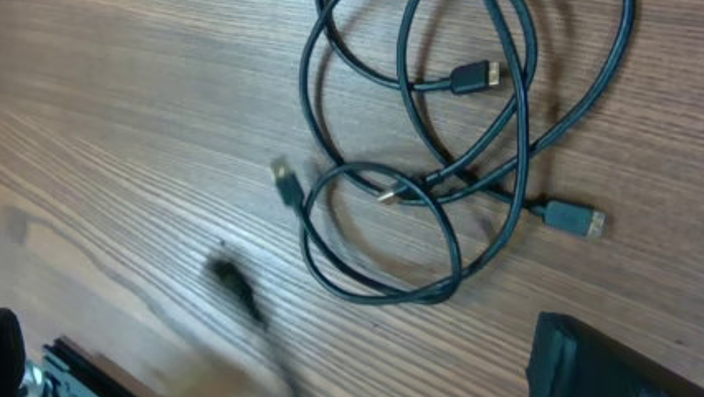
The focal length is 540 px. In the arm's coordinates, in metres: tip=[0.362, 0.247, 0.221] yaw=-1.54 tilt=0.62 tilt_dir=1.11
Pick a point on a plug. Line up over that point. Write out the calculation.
Plug: pixel (575, 219)
Where the gripper would land: (514, 156)
Error right in the picture ≈ 0.032 m
Error up in the picture ≈ -0.029 m
Picture right, in the arm's axes = (cos(yaw), sin(yaw)) = (cos(-1.54), sin(-1.54)) = (0.031, -1.000)
Picture up, in the arm's axes = (-sin(yaw), cos(yaw)) = (1.000, 0.031)
Move = error right × picture right + error up × picture up = 0.032 × (0.031, -1.000) + (-0.029) × (1.000, 0.031) = (-0.028, -0.033) m
Goal = tip + move = (0.362, 0.247) + (-0.028, -0.033) = (0.334, 0.214) m
Distance to move = √((-0.028)² + (-0.033)²) = 0.043 m
Lined up to begin with (within 0.02 m)? 0.043 ≥ 0.02, so no
